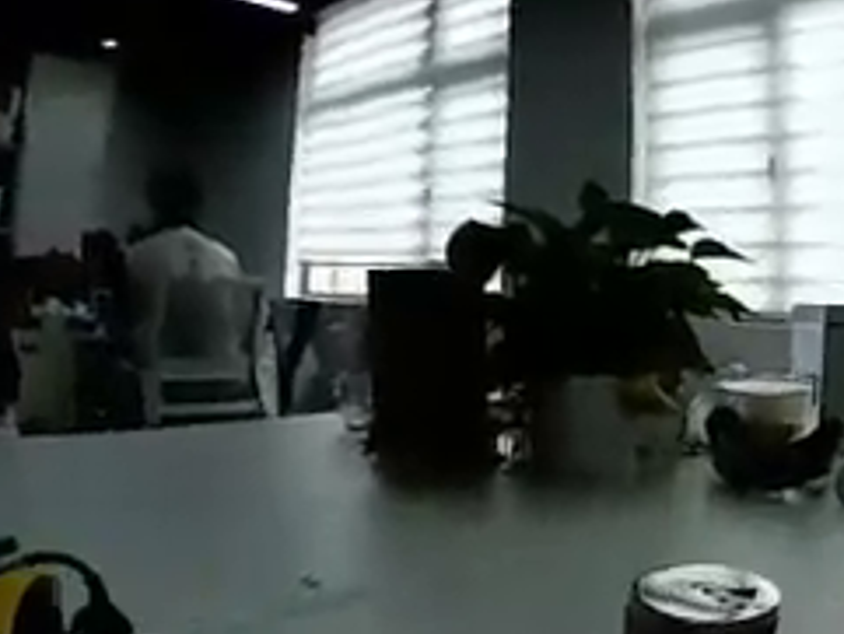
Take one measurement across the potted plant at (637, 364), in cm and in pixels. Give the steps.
True size ≈ 31.5 cm
Endpoints: (578, 220), (672, 450)
Size in the image = sqrt((672 - 578)^2 + (450 - 220)^2) = 248 px
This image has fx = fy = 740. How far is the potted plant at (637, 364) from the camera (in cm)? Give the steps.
Distance = focal length * true size / size in the image = 740 * 31.5 / 248 = 94.0 cm
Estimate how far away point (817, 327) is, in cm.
166.2
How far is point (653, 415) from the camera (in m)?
0.868
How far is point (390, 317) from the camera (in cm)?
101.3
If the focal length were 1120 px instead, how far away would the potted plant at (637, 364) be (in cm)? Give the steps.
Distance = focal length * true size / size in the image = 1120 * 31.5 / 248 = 142.3 cm
